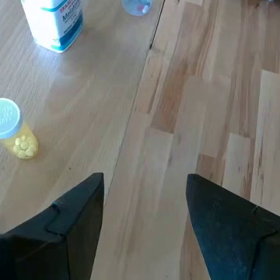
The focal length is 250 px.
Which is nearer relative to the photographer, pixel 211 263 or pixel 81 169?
pixel 211 263

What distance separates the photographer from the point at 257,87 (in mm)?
450

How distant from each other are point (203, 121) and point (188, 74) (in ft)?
0.288

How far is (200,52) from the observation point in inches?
18.10

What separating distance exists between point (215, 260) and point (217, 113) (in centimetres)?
36.2

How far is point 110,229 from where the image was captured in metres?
0.337

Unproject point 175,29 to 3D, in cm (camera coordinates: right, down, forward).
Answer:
(6.5, -20.4, 47.1)

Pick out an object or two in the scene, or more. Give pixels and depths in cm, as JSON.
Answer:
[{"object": "yellow bottle", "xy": [4, 128], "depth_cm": 15.6}, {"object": "large white bottle", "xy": [56, 19], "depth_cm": 21.1}]

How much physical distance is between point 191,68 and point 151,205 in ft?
0.804

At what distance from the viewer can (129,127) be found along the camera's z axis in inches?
15.37

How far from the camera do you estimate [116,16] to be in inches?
10.77

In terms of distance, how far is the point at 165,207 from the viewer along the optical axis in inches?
14.06

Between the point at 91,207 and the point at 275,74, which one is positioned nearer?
the point at 91,207

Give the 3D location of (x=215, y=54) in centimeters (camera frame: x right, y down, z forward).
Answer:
(13.5, -15.5, 46.3)

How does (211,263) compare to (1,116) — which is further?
(1,116)

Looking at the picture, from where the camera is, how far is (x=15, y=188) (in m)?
0.200

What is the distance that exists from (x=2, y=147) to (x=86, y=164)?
74mm

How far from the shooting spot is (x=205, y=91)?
1.417 feet
